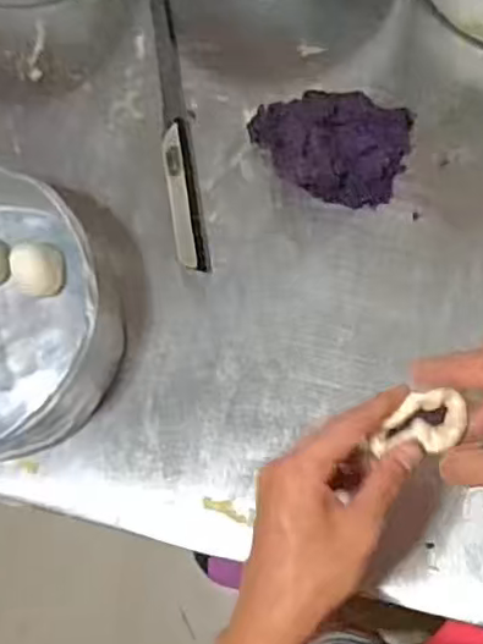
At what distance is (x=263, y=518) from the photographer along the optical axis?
0.395m

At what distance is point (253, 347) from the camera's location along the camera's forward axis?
1.933ft

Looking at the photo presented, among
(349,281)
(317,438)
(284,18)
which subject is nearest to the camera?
(317,438)

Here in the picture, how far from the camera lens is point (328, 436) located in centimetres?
39.9

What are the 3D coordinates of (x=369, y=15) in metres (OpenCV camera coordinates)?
(0.106, -0.233, 0.635)

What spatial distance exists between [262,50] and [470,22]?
164 millimetres

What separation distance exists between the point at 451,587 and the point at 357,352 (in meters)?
0.190

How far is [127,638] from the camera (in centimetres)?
177.6

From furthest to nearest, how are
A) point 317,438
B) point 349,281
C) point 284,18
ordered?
point 284,18 > point 349,281 > point 317,438

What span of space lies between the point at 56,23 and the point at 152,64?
0.307 feet

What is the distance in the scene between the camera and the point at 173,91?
659 mm

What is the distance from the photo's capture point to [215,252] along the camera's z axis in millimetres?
621

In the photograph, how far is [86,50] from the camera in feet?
2.268

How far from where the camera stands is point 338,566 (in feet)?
1.247

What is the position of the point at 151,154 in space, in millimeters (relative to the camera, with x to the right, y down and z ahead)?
(-66, -126, 658)

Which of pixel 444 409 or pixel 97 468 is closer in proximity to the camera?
pixel 444 409

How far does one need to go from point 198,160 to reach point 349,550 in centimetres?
36.5

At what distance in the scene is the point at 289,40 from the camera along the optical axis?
25.53 inches

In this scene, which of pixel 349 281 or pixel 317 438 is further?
pixel 349 281

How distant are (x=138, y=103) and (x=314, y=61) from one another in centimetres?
14.5

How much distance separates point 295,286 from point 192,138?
5.76 inches

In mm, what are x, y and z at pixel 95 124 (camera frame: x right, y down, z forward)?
(-110, -151, 677)
